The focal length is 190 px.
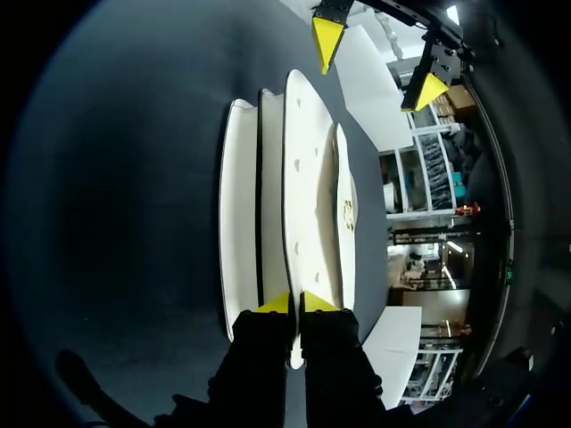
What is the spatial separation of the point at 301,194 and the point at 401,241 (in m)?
2.52

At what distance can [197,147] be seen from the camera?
113 mm

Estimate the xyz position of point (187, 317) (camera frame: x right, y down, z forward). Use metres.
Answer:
(-0.070, 0.063, 0.097)

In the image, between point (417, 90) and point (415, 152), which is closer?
point (417, 90)

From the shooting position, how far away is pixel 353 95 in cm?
37.2

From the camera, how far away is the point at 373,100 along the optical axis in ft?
1.15

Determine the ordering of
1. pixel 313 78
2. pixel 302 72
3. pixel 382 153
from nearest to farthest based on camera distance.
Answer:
pixel 302 72, pixel 313 78, pixel 382 153

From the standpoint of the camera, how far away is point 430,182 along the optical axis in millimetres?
1985

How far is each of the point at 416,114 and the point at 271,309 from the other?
3.37 m

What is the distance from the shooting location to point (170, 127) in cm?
9.5

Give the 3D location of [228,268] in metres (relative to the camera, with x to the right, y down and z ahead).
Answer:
(-0.047, 0.034, 0.125)

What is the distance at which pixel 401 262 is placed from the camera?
11.599ft

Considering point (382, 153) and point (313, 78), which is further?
point (382, 153)

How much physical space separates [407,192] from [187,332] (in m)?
2.73

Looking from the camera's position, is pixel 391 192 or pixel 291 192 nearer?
pixel 291 192

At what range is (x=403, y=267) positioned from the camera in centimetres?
350.2

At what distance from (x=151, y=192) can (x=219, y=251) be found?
0.204ft

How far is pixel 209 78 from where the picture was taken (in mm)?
114

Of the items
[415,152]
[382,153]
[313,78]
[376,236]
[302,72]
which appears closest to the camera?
[302,72]

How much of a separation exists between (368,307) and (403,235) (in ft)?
7.14

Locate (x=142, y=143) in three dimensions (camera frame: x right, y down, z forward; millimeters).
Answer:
(-94, -48, 79)

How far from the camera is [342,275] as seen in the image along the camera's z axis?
14.1cm

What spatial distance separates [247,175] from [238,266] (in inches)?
2.69
